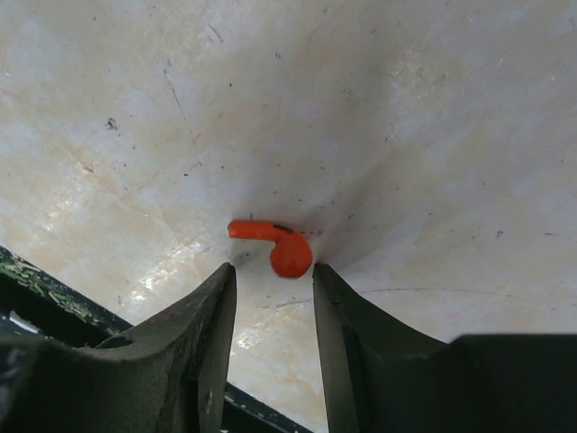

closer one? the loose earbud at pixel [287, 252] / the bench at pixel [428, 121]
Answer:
the bench
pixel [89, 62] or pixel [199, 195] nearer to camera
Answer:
pixel [89, 62]
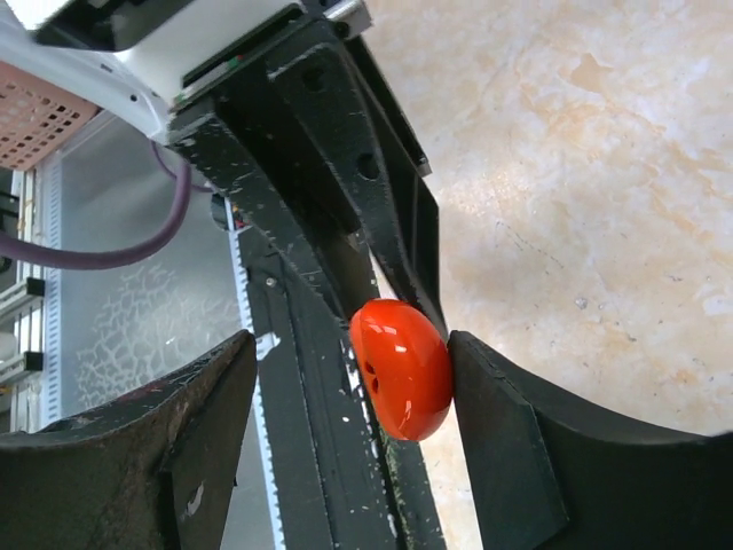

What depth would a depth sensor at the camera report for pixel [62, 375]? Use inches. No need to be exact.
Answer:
25 inches
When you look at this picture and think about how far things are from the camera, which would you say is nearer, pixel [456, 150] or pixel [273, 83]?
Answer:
pixel [273, 83]
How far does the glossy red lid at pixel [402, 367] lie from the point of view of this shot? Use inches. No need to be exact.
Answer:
6 inches
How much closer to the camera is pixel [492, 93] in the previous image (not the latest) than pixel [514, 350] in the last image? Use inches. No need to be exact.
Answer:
10 inches
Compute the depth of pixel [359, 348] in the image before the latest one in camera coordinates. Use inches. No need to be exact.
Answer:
3 inches
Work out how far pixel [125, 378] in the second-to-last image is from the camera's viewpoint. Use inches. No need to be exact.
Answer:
2 inches
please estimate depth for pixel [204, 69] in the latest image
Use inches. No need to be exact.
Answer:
6 inches
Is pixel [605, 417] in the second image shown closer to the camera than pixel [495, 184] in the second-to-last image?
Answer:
yes
